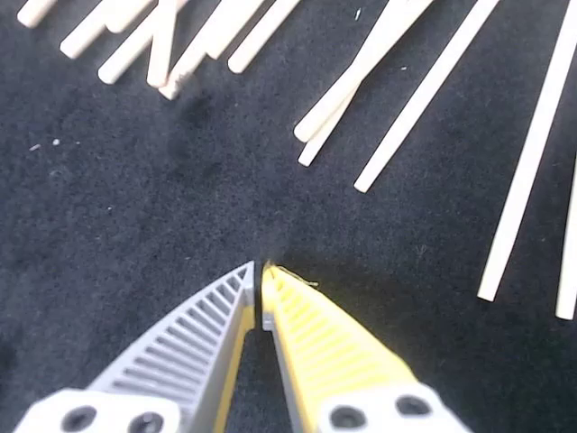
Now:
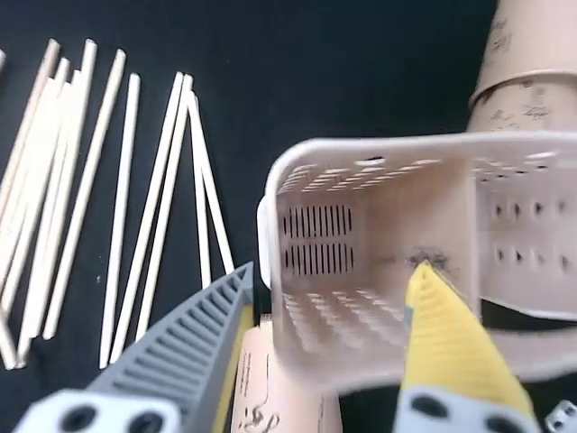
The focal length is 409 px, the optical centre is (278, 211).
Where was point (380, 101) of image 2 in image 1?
out of view
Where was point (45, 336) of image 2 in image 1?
[232, 65]
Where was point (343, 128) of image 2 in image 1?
out of view
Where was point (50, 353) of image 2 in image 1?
[221, 95]
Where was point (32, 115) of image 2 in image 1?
out of view
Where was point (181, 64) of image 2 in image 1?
out of view
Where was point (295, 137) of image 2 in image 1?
out of view
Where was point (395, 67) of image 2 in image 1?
out of view
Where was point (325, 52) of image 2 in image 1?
out of view
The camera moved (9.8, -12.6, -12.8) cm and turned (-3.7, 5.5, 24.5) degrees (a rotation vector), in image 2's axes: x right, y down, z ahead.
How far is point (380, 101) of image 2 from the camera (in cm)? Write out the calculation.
Match in image 1: out of view, so can't triangulate
Depth ≈ 28.9 cm
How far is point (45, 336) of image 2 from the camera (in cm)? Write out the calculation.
Match in image 1: (232, 65)
Lens distortion: small
Corrected for the turn = (232, 65) rotated by (3.7, -5.5, -24.5) degrees = (126, 74)
Parallax in y = 74 - 336 = -262 px
Pixels from centre = 74 - 211 = -137 px
Depth = (focal length · move down - pixels from centre · move ahead) / parallax = (409 · (-12.6) - (-137) · (-12.8)) / (-262) = (-5153.4 - 1753.6) / (-262) = -6907 / (-262) = 26.4 cm
